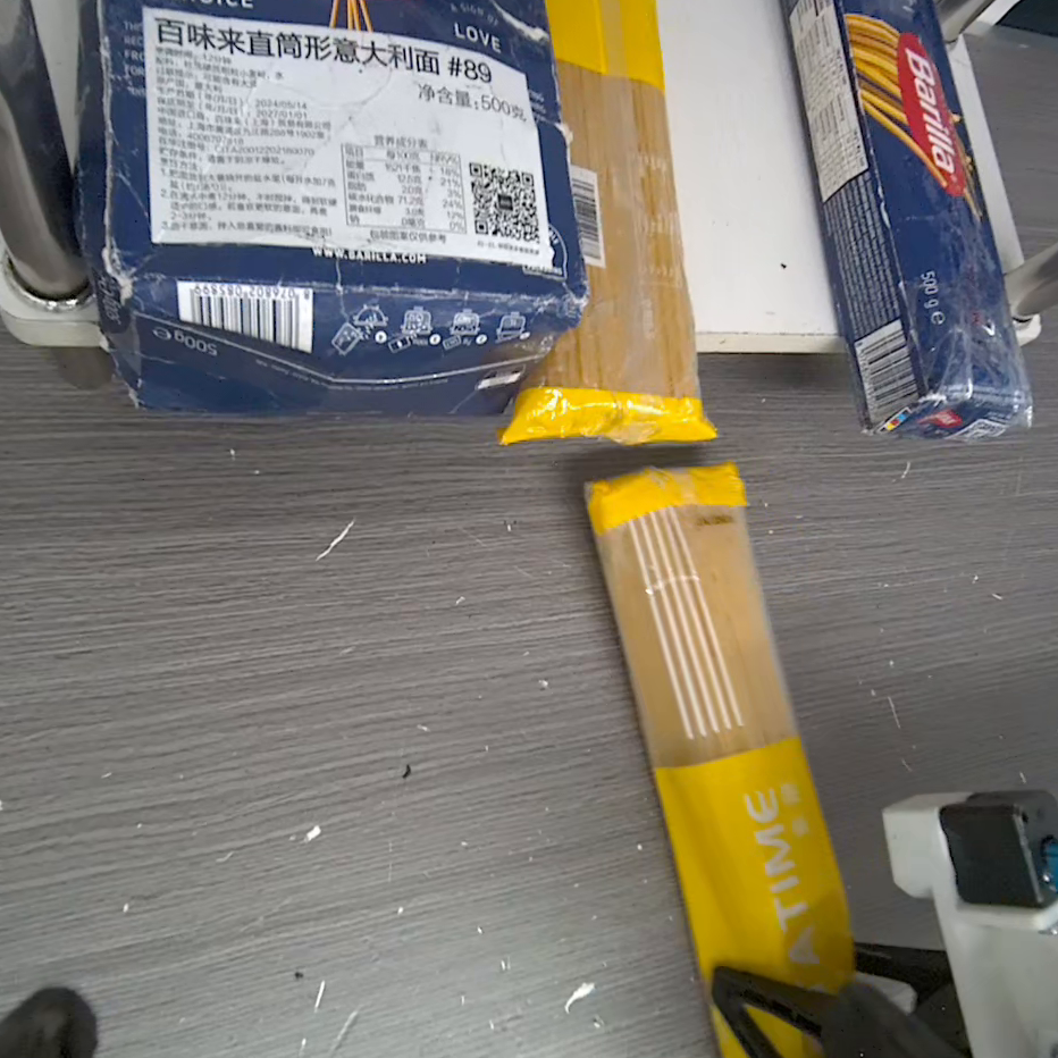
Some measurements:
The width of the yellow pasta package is 65 millimeters.
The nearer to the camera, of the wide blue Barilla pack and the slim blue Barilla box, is the wide blue Barilla pack.
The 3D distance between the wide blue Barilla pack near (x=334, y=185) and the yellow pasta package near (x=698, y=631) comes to 223 millimeters.
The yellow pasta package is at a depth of 335 millimeters.
